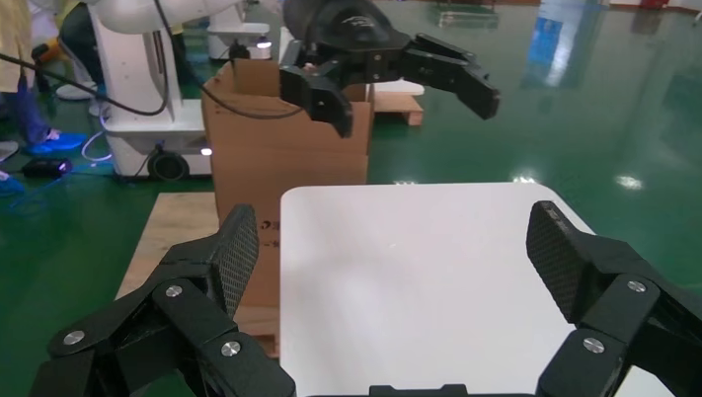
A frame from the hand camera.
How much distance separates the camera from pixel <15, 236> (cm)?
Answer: Looking through the camera, pixel <15, 236> is about 212.1 cm away.
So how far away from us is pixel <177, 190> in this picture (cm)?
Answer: From the viewpoint of this photo, pixel <177, 190> is 247.0 cm away.
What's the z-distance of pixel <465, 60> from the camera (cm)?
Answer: The range from the camera to pixel <465, 60> is 32.0 cm.
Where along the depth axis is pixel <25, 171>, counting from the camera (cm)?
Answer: The distance from the camera to pixel <25, 171> is 255.4 cm.
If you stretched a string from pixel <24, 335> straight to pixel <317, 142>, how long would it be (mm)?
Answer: As the crow flies, pixel <24, 335> to pixel <317, 142> is 1401 mm.
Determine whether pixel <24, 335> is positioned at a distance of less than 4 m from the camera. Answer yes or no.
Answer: Yes
